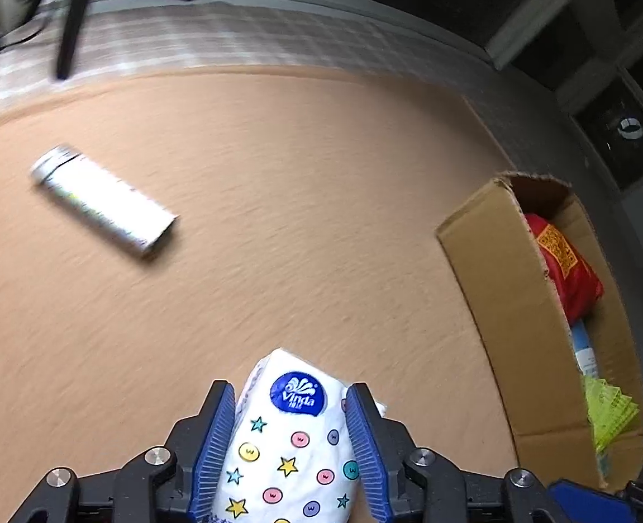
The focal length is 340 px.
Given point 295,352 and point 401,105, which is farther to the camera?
point 401,105

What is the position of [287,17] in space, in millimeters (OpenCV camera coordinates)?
(-30, -276, 315)

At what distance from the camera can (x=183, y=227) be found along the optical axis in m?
0.150

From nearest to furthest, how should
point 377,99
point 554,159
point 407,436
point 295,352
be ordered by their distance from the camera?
point 407,436
point 295,352
point 377,99
point 554,159

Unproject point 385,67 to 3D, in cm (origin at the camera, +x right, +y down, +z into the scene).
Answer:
(7.6, -21.9, 33.9)

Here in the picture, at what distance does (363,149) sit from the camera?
0.768 feet

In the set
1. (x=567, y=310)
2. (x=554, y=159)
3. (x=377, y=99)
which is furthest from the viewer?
(x=554, y=159)

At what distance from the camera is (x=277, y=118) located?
21.2cm

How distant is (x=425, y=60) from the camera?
0.422 m

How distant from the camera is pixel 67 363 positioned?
10.2 centimetres

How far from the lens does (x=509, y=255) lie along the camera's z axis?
0.176 meters

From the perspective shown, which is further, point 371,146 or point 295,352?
point 371,146

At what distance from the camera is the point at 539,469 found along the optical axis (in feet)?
0.516

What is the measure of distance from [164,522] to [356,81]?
325 mm

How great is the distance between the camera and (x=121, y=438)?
0.326 ft

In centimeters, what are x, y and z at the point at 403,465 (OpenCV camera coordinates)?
(2.2, 5.1, 7.4)

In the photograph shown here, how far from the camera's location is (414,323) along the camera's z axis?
183 millimetres

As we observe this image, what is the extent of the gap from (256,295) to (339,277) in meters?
0.046

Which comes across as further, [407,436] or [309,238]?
[309,238]

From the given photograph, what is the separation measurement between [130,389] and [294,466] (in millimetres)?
68

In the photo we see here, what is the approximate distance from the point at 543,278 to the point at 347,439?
131 mm

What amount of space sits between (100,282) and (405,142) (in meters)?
0.238

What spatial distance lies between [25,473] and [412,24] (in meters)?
0.695
